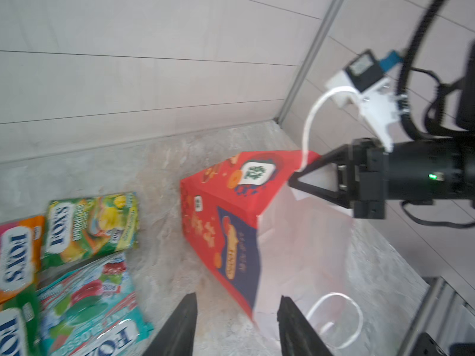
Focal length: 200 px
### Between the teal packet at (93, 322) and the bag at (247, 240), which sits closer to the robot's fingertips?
the bag

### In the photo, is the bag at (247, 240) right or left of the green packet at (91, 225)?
right

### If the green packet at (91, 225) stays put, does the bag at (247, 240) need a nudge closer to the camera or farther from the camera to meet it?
farther

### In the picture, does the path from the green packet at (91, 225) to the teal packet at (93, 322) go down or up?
down

